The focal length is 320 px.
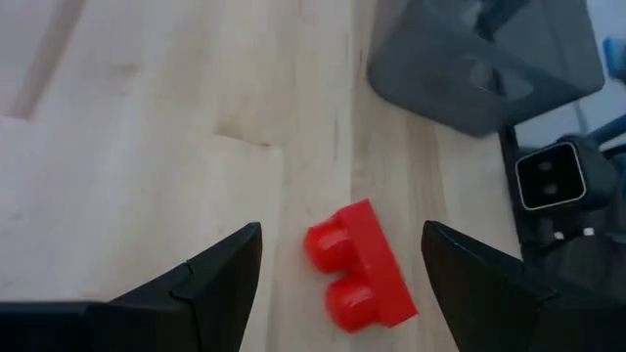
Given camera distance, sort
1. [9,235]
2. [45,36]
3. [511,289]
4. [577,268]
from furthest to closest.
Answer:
[577,268] > [45,36] > [9,235] > [511,289]

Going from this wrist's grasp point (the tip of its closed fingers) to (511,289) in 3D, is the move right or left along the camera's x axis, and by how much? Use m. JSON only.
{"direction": "right", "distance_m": 0.030}

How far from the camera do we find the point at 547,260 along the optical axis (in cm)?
23.2

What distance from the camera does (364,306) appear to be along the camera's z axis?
0.153 m

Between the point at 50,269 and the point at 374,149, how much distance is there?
189 mm

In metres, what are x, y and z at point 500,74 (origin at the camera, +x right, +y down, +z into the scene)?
(0.112, -0.063, 0.190)

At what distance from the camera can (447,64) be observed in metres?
0.192

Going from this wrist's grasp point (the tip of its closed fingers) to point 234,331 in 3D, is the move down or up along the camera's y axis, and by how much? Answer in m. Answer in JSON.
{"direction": "down", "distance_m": 0.020}

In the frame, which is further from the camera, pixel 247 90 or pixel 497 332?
pixel 247 90

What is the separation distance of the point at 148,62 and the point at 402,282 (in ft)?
0.628

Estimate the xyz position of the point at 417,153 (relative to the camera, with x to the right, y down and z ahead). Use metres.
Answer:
(0.074, -0.019, 0.233)

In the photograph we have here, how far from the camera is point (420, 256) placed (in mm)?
204

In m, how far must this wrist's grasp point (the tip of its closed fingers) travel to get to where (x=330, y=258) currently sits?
0.055

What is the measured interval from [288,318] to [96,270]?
0.095 metres

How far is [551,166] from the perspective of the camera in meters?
0.222

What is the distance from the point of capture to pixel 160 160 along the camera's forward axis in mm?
172

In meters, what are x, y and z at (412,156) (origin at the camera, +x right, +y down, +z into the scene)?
(0.070, -0.016, 0.230)

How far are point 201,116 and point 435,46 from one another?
14.4 centimetres

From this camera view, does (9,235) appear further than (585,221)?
No

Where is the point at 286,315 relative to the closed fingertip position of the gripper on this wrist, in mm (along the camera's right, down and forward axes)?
(-26, 52, 56)

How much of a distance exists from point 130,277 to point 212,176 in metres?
0.064

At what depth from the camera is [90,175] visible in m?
0.158

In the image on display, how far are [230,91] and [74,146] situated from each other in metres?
0.089

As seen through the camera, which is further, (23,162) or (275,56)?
(275,56)

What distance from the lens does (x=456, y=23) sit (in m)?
0.169

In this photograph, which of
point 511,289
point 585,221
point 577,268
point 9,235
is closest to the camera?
point 511,289

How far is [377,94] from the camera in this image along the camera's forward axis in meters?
0.240
